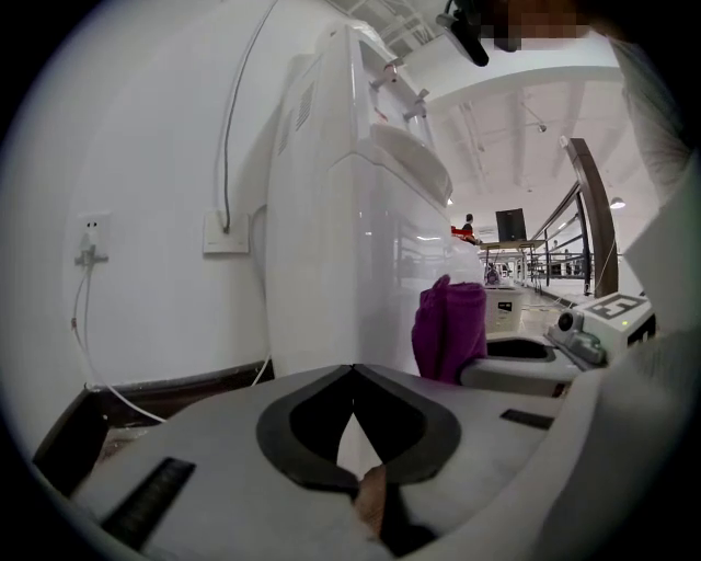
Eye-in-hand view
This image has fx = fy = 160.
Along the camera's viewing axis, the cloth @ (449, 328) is 10.6cm out.
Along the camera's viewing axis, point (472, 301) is 9.6cm out.
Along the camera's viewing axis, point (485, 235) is 519.3cm out.
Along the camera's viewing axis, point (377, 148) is 14.1cm out.
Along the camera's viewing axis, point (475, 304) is 9.5cm out.
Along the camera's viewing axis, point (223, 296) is 27.5cm out.
